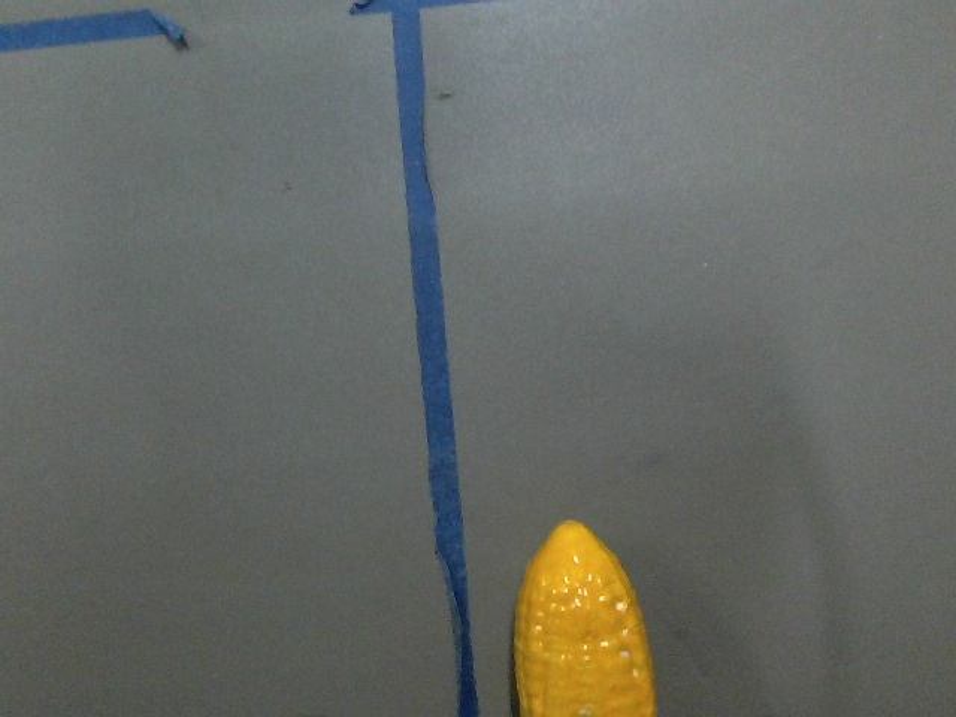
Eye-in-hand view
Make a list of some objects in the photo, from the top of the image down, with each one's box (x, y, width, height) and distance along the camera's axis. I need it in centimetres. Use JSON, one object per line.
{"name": "blue tape strip", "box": [364, 0, 115, 717], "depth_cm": 24.5}
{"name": "blue tape strip", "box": [0, 9, 187, 43], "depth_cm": 24.6}
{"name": "yellow corn cob", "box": [514, 521, 142, 196], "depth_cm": 20.1}

